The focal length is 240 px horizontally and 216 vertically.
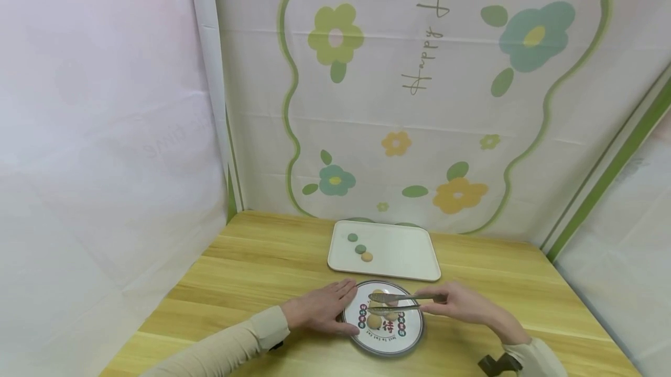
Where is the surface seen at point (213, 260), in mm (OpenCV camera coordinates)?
(-338, 221, 674)

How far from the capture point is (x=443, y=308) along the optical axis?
1.451 ft

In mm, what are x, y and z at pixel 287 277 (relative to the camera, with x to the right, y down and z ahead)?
(-126, 254, 630)

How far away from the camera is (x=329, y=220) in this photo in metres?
0.853

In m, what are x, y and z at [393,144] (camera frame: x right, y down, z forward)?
(0.161, -0.138, 0.685)

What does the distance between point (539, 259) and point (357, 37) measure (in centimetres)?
87.3

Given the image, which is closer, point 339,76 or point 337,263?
point 339,76

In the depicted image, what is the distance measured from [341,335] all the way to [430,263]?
0.332 metres

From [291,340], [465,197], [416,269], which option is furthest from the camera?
[465,197]

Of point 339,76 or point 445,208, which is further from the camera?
point 445,208

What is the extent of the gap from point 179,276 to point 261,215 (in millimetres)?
320

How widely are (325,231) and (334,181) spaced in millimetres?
185

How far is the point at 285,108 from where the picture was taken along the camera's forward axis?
2.199 ft

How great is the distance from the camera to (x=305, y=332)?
1.604 ft

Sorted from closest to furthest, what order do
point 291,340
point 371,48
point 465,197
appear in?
point 291,340 < point 371,48 < point 465,197

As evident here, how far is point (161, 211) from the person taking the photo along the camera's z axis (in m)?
0.497

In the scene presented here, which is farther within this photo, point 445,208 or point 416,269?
point 445,208

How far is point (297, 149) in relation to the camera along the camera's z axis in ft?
2.422

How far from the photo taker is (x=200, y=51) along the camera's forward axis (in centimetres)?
57.4

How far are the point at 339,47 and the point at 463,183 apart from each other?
0.530m

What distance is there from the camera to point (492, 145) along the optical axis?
644 mm

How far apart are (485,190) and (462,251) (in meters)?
0.246

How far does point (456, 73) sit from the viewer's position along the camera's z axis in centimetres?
56.2
